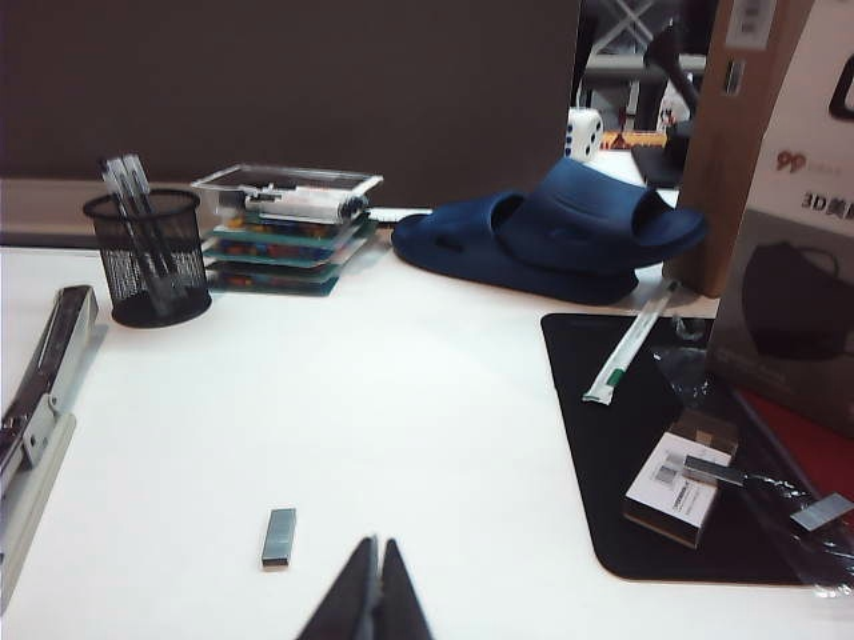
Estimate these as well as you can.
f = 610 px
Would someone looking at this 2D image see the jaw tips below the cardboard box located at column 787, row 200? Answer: Yes.
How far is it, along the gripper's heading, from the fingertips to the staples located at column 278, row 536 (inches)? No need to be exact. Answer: Roughly 6 in ahead of the tips.
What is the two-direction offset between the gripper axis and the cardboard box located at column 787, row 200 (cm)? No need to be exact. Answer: Shift 22 cm right and 5 cm down.
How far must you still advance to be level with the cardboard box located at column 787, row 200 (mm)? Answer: It's 297 mm.
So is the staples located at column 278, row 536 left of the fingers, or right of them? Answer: Left!
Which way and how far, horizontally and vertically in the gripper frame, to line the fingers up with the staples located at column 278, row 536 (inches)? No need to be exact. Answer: It's 3 in left and 7 in down.
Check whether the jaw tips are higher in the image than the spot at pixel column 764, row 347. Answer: No.
